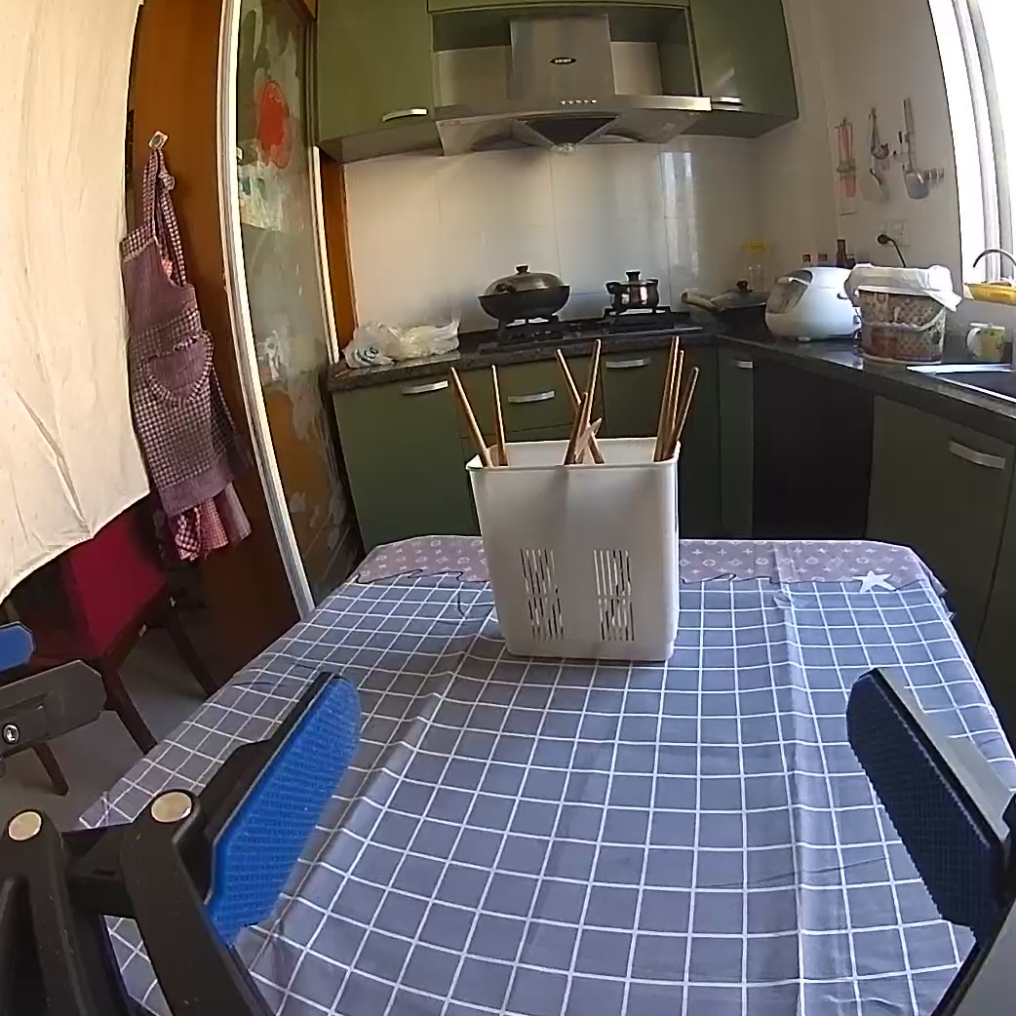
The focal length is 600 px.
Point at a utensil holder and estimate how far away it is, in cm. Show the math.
Location: (581, 543)
Opposite edges: (486, 555), (678, 547)
Span in the image = sqrt((678 - 486)^2 + (555 - 547)^2) = 192 px
True span ≈ 13.7 cm
Distance = focal length * true span / span in the image = 600 * 13.7 / 192 = 42.8 cm
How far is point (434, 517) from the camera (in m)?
1.99
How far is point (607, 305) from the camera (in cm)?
231.4
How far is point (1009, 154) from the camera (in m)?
1.17
